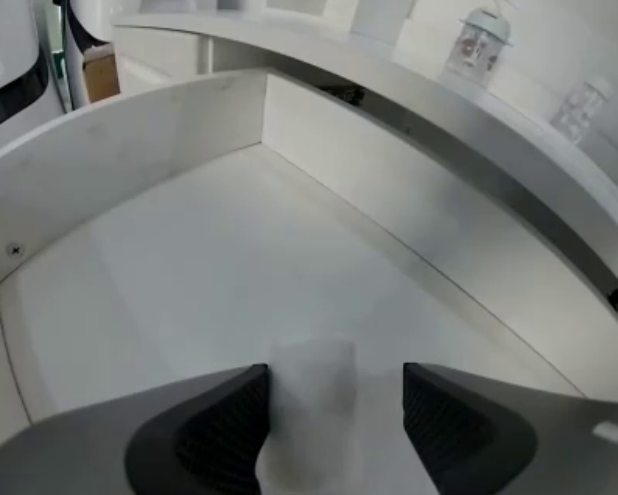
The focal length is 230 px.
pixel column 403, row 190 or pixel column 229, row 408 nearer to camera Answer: Pixel column 229, row 408
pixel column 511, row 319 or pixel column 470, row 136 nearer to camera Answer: Pixel column 470, row 136
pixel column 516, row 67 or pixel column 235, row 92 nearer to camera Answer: Pixel column 235, row 92
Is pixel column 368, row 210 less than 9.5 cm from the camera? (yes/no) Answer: No
